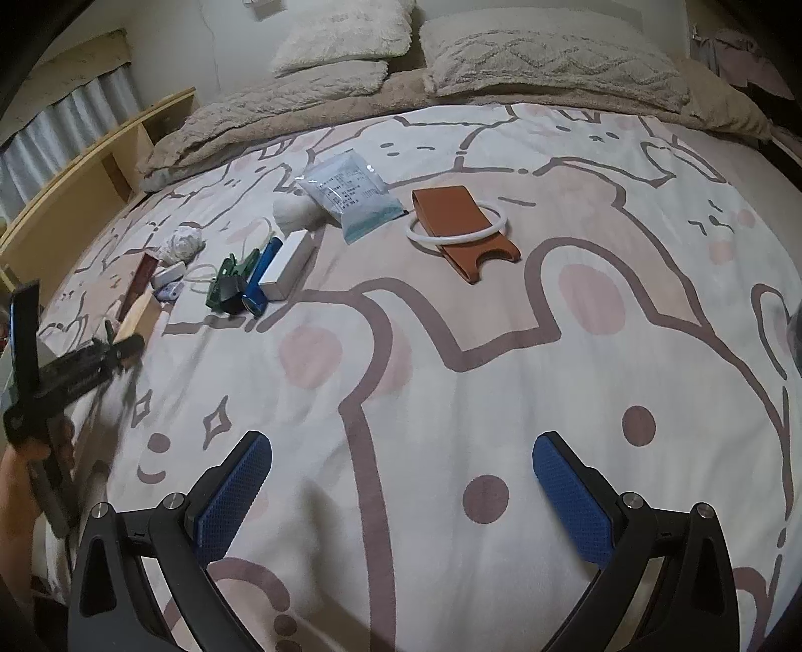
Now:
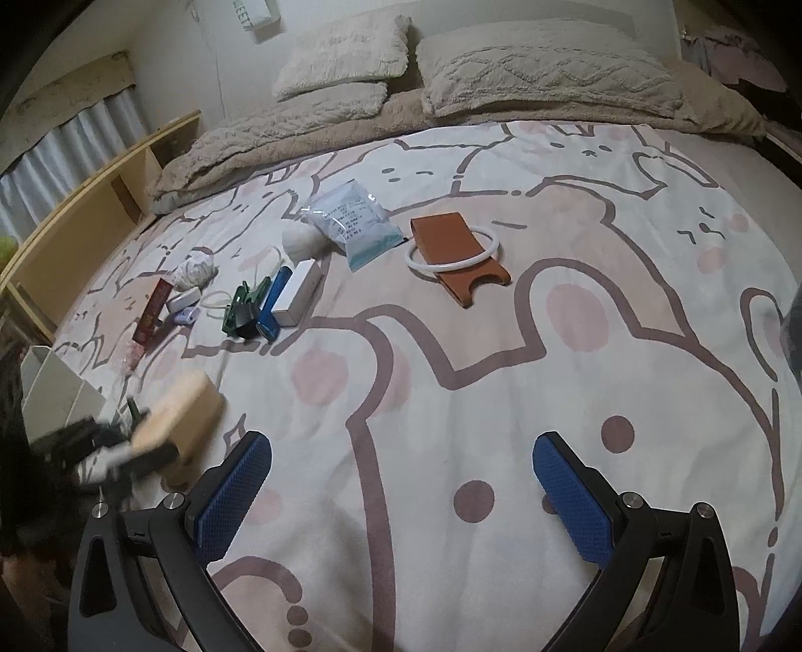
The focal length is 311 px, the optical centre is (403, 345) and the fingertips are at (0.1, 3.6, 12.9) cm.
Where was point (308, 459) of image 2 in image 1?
[296, 448]
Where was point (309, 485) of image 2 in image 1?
[297, 478]
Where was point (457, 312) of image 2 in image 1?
[463, 287]
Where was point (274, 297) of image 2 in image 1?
[262, 269]
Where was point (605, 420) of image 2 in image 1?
[625, 409]
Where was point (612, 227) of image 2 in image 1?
[623, 211]
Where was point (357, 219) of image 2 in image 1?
[354, 189]
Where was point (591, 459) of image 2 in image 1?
[607, 454]
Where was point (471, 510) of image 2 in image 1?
[479, 509]
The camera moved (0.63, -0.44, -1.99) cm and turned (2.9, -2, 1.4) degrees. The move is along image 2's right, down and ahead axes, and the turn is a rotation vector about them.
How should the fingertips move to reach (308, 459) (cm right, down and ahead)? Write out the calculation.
Same point in image 1: (296, 448)
Lens distortion: small
With the camera's turn undone = (296, 448) rotated by (-2.9, 2, -1.4) degrees = (309, 467)
Shift in y = 467 - 459 = 8 px, too small to triangulate
Depth: about 16.5 cm
Right of the camera: about -5.5 cm
Down from the camera: about 6.6 cm
From the fingertips = (right, down, depth) - fingertips = (-5.5, 6.6, 16.5) - (0.1, 3.6, 12.9) = (-5.6, 3.0, 3.6) cm
Between the fingers? no
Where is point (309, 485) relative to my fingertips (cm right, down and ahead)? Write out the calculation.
Same point in image 1: (297, 478)
Lens distortion: too large to triangulate
Depth: about 15.4 cm
Right of the camera: about -5.2 cm
Down from the camera: about 7.7 cm
From the fingertips = (right, down, depth) - fingertips = (-5.2, 7.7, 15.4) - (0.1, 3.6, 12.9) = (-5.3, 4.1, 2.5) cm
Between the fingers? no
